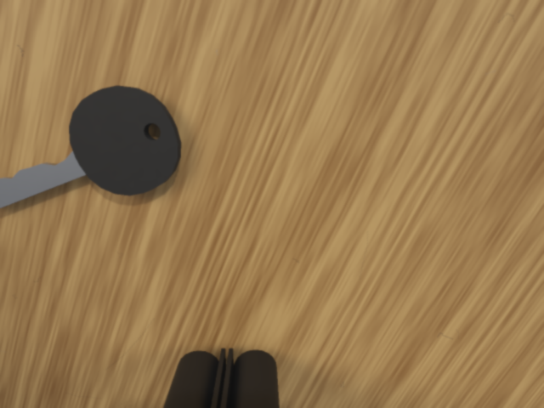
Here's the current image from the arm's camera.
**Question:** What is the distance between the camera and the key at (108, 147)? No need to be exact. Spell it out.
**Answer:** seventy-nine millimetres

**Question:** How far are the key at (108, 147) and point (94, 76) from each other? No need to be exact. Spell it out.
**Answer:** seventeen millimetres

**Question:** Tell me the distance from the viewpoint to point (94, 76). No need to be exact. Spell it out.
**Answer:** seventy-seven millimetres

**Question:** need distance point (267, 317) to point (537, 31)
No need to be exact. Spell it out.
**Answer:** ninety-six millimetres

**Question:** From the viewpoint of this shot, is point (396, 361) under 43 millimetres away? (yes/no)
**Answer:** no

